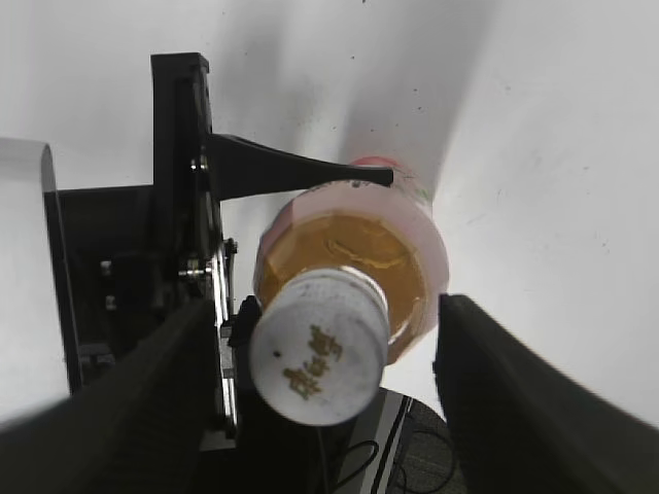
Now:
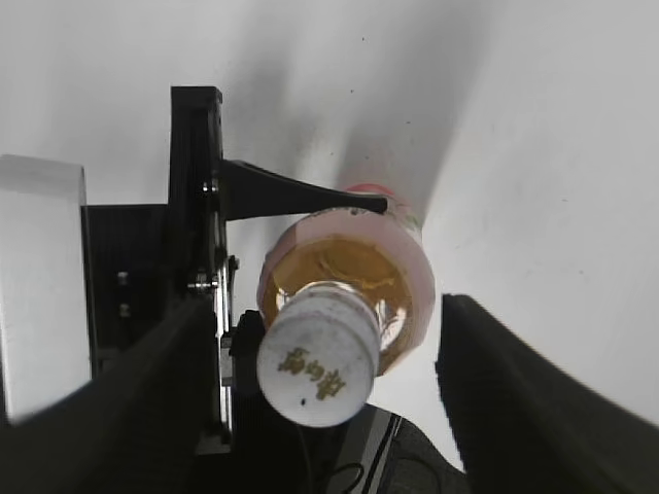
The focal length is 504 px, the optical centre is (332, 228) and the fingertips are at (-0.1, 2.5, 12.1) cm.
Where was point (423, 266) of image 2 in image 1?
[435, 242]
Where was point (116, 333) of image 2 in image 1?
[104, 327]
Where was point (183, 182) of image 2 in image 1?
[169, 160]
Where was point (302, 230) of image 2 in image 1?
[299, 207]
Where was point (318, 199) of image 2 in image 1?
[318, 173]
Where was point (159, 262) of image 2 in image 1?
[145, 249]
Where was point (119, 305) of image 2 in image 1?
[105, 296]
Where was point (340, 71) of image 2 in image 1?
[339, 37]
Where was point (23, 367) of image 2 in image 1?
out of view
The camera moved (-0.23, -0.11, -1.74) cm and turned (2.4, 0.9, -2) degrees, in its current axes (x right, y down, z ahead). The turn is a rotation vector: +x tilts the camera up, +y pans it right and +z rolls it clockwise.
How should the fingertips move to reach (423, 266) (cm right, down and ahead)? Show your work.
In image 1: (435, 242)
Lens distortion: small
Without the rotation = (435, 242) rotated by (-2.4, -0.9, 2) degrees = (426, 267)
Parallax in x = 426 − 423 = 3 px, too small to triangulate
Depth ≈ 17.1 cm
Right of the camera = (x − centre x) × depth ÷ focal length = (423 − 332) × 17.1 ÷ 504 = 3.1 cm
Down from the camera = (y − centre y) × depth ÷ focal length = (266 − 228) × 17.1 ÷ 504 = 1.3 cm
From the fingertips = (right, down, depth) − fingertips = (3.1, 1.3, 17.1) − (-0.1, 2.5, 12.1) = (3.2, -1.2, 5.0) cm
Is that point where the fingertips would close? no
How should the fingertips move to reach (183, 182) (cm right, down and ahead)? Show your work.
In image 1: (169, 160)
Lens distortion: small
Without the rotation = (169, 160) rotated by (-2.4, -0.9, 2) degrees = (163, 175)
Parallax in x = 163 − 183 = -20 px
Pixels from centre = 163 − 332 = -169 px
Depth = (focal length × move right − pixels from centre × move ahead) ÷ parallax = (504 × (-0.23) − (-169) × (-1.74)) ÷ (-20) = (-115.92 − 294.06) ÷ (-20) = -409.98 ÷ (-20) = 20.5 cm
Right of the camera = (x − centre x) × depth ÷ focal length = (183 − 332) × 20.5 ÷ 504 = -6.1 cm
Down from the camera = (y − centre y) × depth ÷ focal length = (182 − 228) × 20.5 ÷ 504 = -1.9 cm
From the fingertips = (right, down, depth) − fingertips = (-6.1, -1.9, 20.5) − (-0.1, 2.5, 12.1) = (-6.0, -4.4, 8.4) cm
Is that point where the fingertips would close? no
